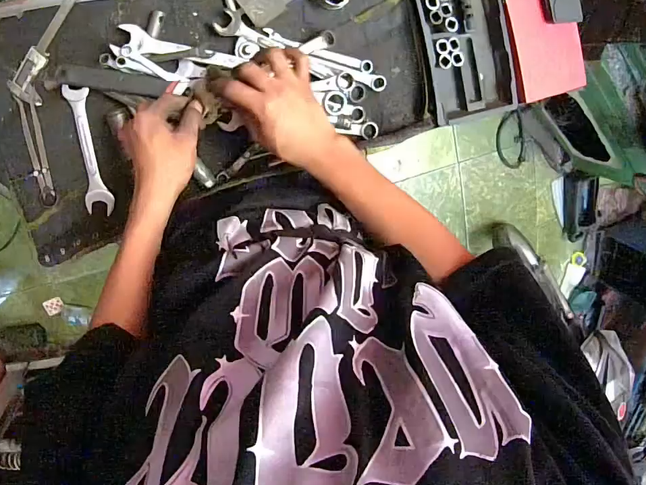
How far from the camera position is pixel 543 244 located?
1741 mm

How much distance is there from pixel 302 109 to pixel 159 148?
0.520ft

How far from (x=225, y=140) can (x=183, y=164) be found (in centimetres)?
15.5

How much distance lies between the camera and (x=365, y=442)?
0.691 ft

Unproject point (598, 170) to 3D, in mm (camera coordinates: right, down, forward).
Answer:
(1166, -258, 1444)

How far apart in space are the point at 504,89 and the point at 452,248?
1.197ft

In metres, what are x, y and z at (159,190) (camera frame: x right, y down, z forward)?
(-0.165, -0.051, 0.399)

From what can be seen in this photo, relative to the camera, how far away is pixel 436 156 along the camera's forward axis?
1.446 m

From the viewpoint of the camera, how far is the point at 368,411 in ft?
0.767

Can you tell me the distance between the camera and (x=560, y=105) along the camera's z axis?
54.42 inches

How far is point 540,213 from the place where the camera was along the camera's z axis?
1661mm

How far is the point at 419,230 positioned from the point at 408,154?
3.567 feet

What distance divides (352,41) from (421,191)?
40.24 inches

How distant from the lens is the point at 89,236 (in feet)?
1.744

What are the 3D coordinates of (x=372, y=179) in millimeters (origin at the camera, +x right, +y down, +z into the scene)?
(55, -68, 450)

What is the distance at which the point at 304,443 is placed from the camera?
214 mm

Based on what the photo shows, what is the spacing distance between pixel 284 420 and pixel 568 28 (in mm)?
759

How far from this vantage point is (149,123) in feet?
1.282
